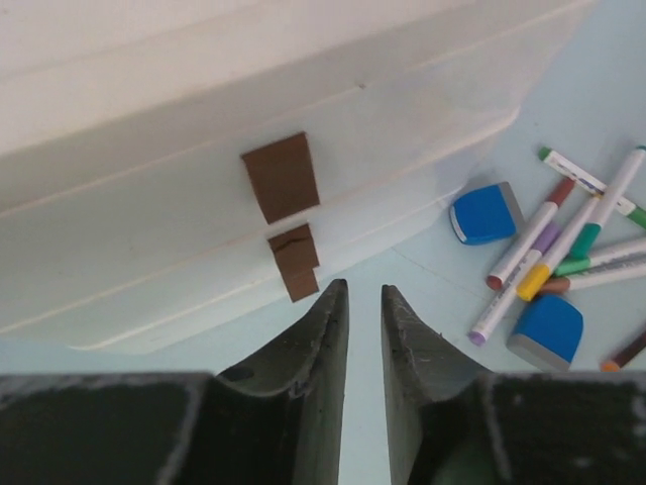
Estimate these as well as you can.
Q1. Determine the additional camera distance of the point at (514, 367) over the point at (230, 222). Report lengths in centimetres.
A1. Taking the point at (230, 222) as the reference, the point at (514, 367) is farther away by 14.9 cm.

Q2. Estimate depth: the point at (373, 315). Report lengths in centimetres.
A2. The camera depth at the point at (373, 315) is 32.8 cm.

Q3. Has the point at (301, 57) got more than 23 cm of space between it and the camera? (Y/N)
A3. N

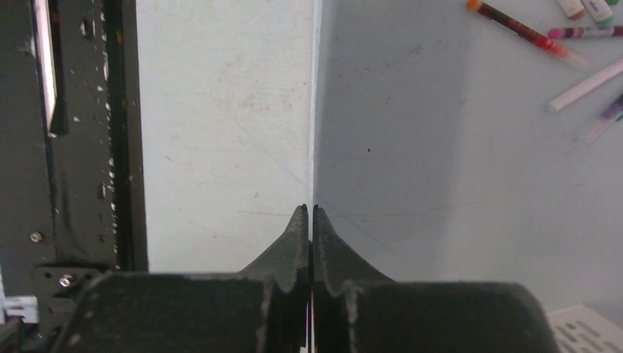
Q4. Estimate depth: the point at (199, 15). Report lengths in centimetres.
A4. The camera depth at the point at (199, 15) is 29.3 cm.

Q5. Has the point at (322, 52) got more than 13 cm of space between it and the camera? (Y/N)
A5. Y

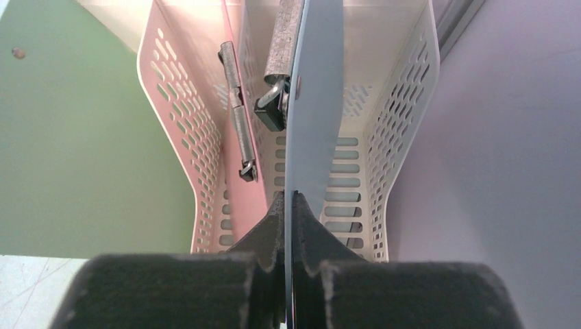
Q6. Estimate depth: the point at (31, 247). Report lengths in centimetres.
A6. The camera depth at the point at (31, 247) is 22.7 cm.

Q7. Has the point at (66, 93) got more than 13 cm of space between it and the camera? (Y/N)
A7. Y

